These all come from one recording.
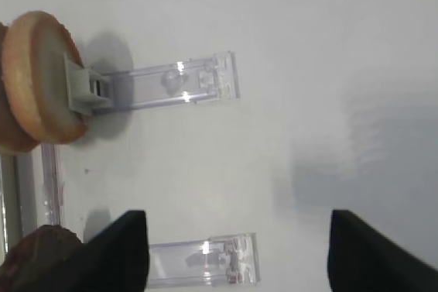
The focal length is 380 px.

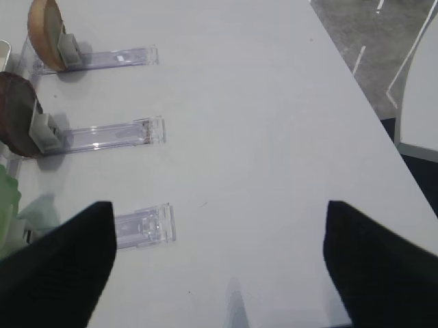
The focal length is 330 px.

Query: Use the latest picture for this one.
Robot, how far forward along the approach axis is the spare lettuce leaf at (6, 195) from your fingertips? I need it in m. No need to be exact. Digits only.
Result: 0.16
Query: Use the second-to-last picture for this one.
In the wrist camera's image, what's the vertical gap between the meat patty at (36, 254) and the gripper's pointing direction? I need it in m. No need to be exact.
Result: down by 0.09
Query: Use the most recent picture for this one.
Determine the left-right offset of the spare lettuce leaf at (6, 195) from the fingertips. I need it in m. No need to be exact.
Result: left by 0.19
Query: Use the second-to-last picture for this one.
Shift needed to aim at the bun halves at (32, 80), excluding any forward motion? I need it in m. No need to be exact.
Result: left by 0.13 and up by 0.03
